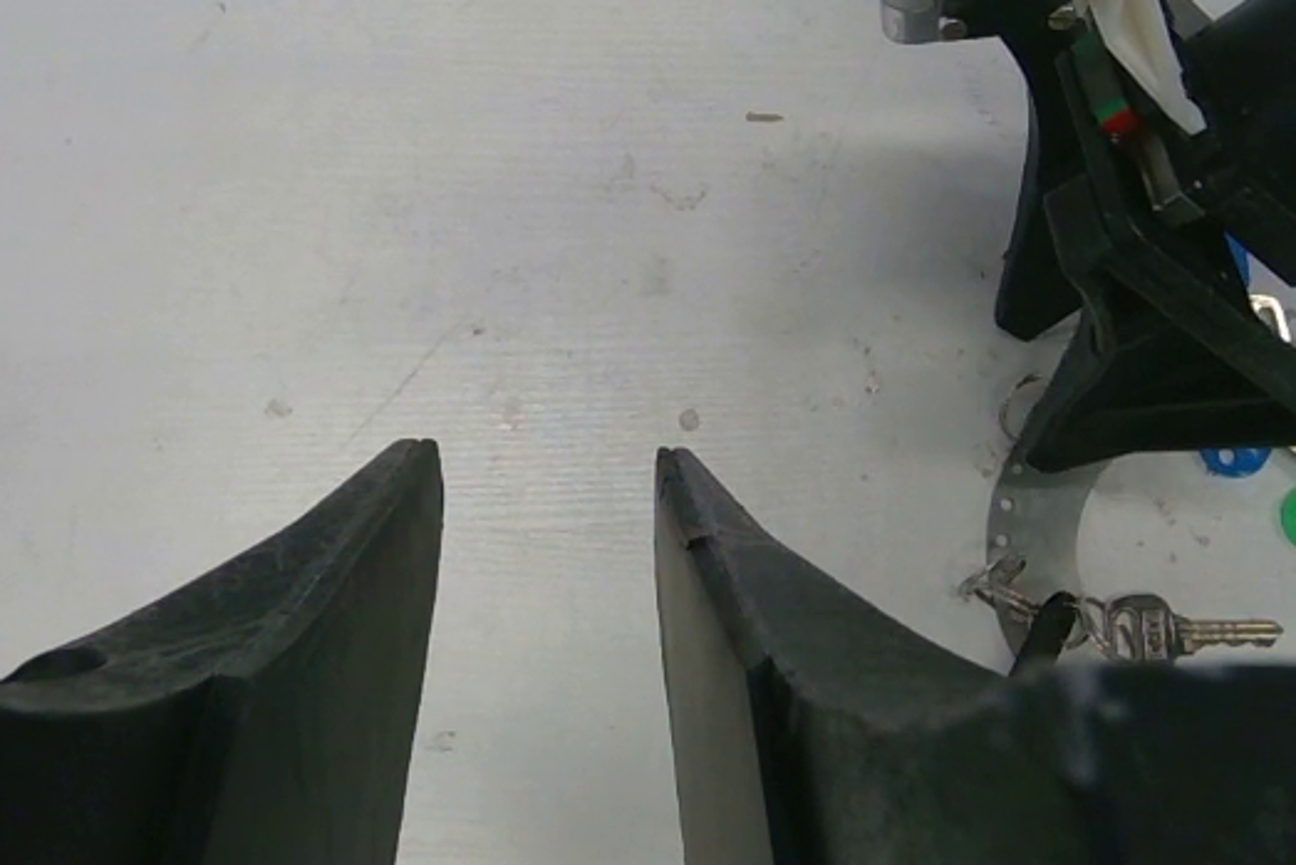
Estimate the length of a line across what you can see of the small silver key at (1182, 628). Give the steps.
True size ≈ 5.3 cm
Endpoints: (1106, 628), (1282, 628)
Apparent size = 1282 − 1106 = 176 px
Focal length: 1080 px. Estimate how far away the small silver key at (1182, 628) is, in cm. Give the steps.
Distance from the camera = focal length × true size / apparent size = 1080 × 5.3 / 176 = 32.5 cm
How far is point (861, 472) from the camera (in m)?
0.34
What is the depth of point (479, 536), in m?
0.35
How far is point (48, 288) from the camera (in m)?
0.37
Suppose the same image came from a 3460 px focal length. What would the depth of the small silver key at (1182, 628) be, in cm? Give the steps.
Distance from the camera = focal length × true size / apparent size = 3460 × 5.3 / 176 = 104.2 cm
